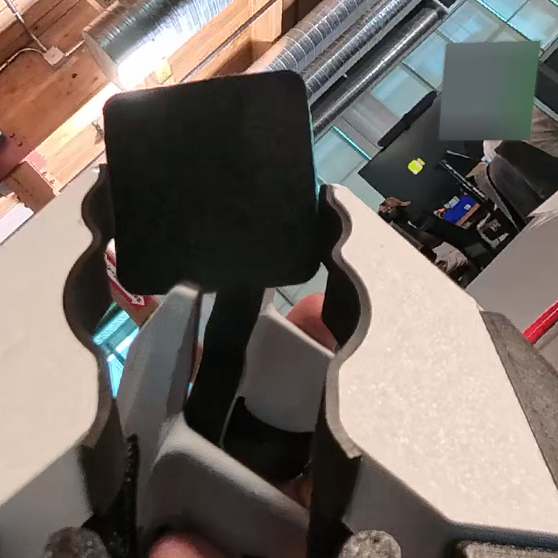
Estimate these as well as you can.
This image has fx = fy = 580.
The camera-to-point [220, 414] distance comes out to 0.20 m.
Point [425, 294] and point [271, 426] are 0.12 m apart.
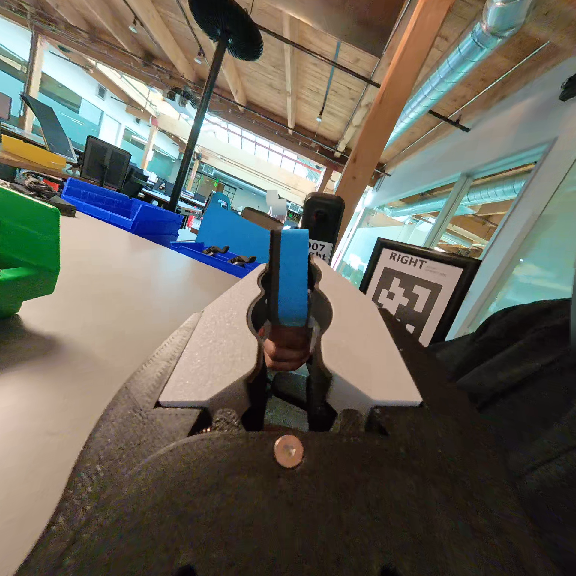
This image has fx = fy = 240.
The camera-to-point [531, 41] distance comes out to 2.16 m.
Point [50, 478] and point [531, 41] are 3.84 m apart.
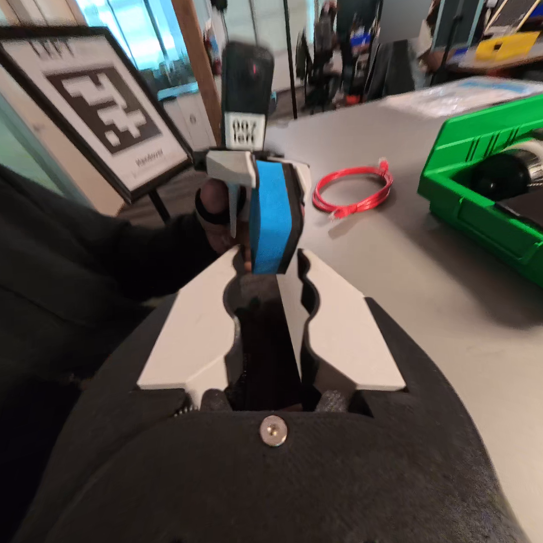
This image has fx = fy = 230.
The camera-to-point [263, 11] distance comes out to 4.43 m.
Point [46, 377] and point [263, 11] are 6.58 m apart.
